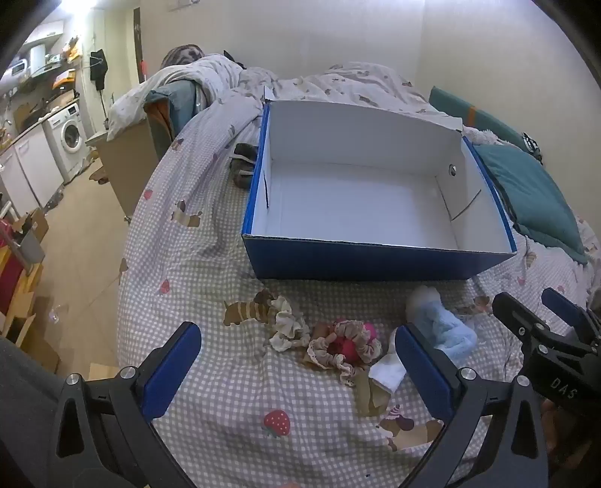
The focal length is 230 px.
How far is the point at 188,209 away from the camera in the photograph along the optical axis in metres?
0.36

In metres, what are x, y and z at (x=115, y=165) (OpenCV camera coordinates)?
(-0.712, -0.350, 0.641)

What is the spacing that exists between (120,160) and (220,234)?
696 millimetres

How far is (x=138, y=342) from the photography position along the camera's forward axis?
0.683 feet

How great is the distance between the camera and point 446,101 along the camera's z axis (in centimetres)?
104.0

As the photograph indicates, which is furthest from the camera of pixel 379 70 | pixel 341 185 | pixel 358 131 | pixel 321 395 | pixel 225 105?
pixel 379 70

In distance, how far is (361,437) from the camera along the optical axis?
157 mm

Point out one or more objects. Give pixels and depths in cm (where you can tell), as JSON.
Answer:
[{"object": "floor", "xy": [75, 233]}, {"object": "white sock", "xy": [387, 374], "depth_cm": 18.3}, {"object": "cream scrunchie", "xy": [287, 325], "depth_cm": 22.2}, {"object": "open blue box", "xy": [368, 259], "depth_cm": 22.3}, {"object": "grey checked sheet", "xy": [210, 233], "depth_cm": 33.9}, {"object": "light blue fluffy sock", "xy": [445, 327], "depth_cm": 19.0}]

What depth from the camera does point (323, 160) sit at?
38.8 centimetres

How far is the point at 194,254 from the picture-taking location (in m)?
0.30

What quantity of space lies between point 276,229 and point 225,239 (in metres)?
0.08

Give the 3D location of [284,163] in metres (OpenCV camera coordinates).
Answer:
(-0.023, -0.165, 0.389)

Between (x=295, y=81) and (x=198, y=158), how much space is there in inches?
41.61

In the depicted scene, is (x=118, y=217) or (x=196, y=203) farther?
(x=118, y=217)

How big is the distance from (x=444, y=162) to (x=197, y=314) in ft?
1.60

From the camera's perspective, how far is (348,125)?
316 mm

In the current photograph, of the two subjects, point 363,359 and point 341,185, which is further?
point 341,185

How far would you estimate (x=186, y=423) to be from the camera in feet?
0.50
